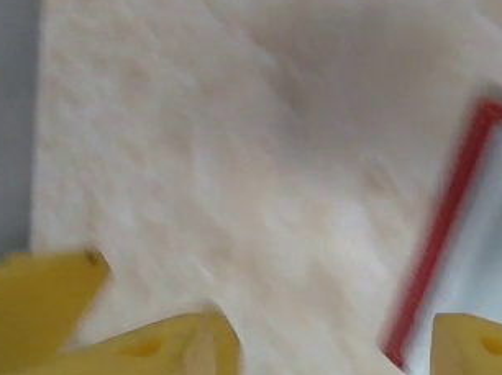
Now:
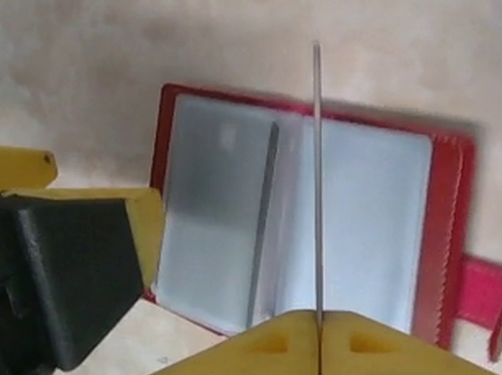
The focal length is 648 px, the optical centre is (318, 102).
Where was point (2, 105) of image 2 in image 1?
[232, 68]
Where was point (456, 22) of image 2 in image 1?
out of view
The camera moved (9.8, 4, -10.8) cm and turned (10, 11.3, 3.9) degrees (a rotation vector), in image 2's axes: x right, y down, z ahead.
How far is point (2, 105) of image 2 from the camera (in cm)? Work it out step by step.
Match in image 1: (232, 68)
Lens distortion: small
Corrected for the turn = (232, 68) rotated by (-10, -11.3, -3.9) degrees = (97, 194)
Parallax in x = 97 - 2 = 95 px
Pixels from centre = 97 - 318 = -221 px
Depth = (focal length * move right - pixels from centre * move ahead) / parallax = (648 * 9.8 - (-221) * (-10.8)) / 95 = (6350.4 - 2386.8) / 95 = 3963.6 / 95 = 41.7 cm
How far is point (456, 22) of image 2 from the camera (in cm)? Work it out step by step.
Match in image 1: out of view, so can't triangulate
Estimated depth ~ 22.7 cm
